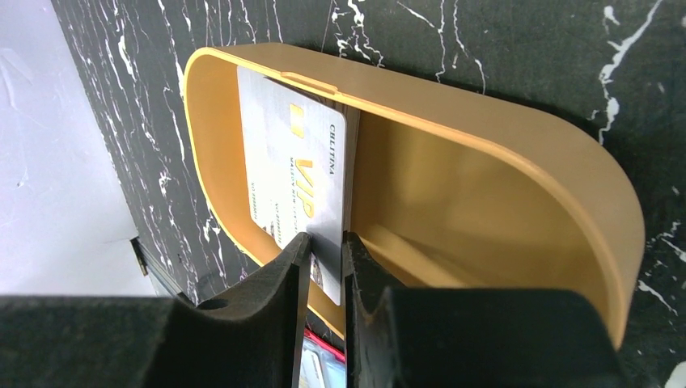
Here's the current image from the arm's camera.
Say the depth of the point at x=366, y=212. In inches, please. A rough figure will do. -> Around 7 in.
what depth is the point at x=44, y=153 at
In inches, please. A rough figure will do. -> Around 22 in.
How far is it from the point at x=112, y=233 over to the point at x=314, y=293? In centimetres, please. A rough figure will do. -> About 68 cm, straight-line.
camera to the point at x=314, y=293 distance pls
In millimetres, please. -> Approximately 159 mm.
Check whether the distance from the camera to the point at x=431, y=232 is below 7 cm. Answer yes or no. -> No.
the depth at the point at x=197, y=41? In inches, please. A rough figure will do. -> Looks like 9 in.
